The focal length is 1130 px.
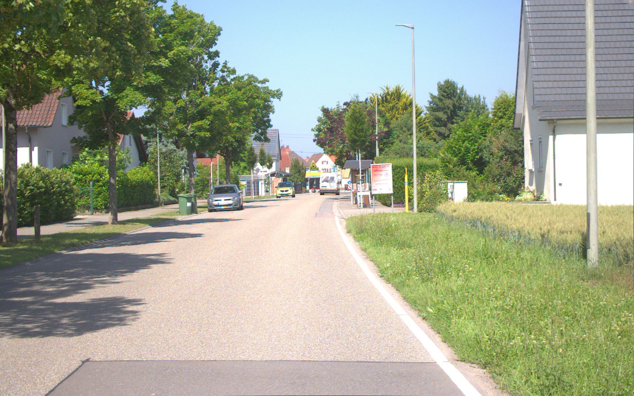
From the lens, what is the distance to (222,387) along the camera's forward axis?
27.1ft

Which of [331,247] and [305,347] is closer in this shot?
[305,347]

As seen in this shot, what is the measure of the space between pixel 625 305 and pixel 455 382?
3939mm

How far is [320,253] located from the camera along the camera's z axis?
900 inches

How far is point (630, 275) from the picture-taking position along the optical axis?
1512cm

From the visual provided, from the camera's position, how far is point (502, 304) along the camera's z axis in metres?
12.2

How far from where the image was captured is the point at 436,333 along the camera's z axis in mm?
11380

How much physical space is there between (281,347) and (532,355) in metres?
2.82

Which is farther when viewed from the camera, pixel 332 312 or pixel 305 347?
pixel 332 312

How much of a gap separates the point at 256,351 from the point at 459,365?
5.87ft

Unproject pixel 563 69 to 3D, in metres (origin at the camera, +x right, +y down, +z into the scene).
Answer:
(10.74, -5.36, 48.91)

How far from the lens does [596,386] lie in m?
7.50

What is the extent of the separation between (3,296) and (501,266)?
7085mm

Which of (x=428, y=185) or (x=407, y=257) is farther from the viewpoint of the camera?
(x=428, y=185)

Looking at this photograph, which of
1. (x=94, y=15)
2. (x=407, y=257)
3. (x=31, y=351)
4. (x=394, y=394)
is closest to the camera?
(x=394, y=394)

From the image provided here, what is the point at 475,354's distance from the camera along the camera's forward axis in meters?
9.64

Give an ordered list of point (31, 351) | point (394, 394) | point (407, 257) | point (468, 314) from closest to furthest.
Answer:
point (394, 394), point (31, 351), point (468, 314), point (407, 257)

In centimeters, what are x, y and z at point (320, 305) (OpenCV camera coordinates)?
(6, 134, 1374)

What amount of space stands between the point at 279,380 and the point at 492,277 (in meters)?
6.62

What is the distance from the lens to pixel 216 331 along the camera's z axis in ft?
37.1

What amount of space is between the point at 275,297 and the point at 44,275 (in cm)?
586

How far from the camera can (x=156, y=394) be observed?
319 inches

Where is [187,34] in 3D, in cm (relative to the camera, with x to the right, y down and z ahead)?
(-449, -559, 3993)
